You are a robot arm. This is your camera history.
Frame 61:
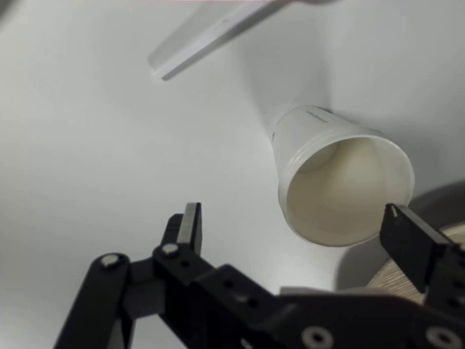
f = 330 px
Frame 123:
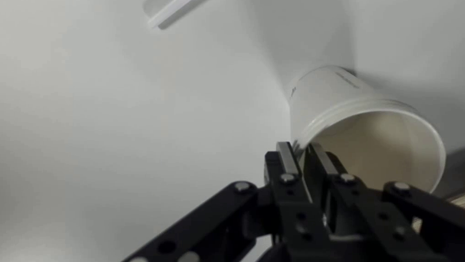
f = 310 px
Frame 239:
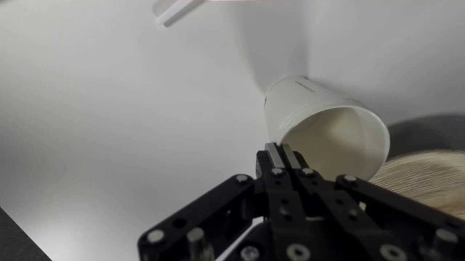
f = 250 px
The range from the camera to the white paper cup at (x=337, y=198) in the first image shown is 23.7 cm.
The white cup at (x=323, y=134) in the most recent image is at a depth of 23.7 cm.
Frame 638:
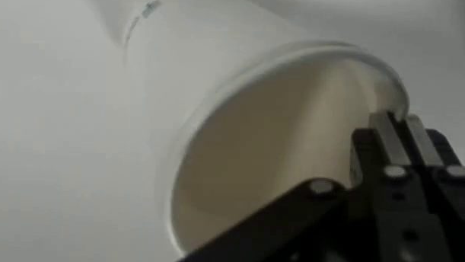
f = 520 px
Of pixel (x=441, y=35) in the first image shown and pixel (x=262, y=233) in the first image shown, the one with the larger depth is pixel (x=262, y=233) in the first image shown.
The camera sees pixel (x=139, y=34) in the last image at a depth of 20.5 cm.
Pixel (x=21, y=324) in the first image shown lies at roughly 35.7 cm from the camera.
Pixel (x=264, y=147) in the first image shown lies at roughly 28.6 cm from the camera.
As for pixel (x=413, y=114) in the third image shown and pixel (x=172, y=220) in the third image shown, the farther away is pixel (x=413, y=114) in the third image shown.
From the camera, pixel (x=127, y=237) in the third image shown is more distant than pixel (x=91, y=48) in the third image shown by 14.1 cm.
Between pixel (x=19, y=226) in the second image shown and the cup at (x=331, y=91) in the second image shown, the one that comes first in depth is the cup at (x=331, y=91) in the second image shown.
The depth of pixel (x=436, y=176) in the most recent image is 12.4 cm.
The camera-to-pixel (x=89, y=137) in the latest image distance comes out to 24.0 cm.
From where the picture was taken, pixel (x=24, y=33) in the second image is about 23.0 cm away.
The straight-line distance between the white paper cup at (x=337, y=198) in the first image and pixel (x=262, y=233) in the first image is 10.8 cm.
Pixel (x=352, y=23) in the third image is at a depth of 23.2 cm.
